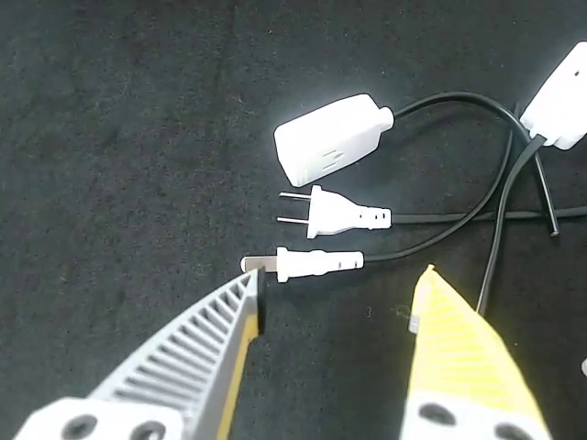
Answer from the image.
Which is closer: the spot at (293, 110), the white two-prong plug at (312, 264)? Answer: the white two-prong plug at (312, 264)
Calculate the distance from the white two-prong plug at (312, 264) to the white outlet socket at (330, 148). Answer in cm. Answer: 5.4 centimeters
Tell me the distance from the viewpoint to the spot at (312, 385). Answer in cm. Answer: 17.4 centimeters
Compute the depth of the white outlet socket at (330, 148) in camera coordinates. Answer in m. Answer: 0.189 meters
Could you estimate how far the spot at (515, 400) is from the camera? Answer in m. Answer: 0.077 meters
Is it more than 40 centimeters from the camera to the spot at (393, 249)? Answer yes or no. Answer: no
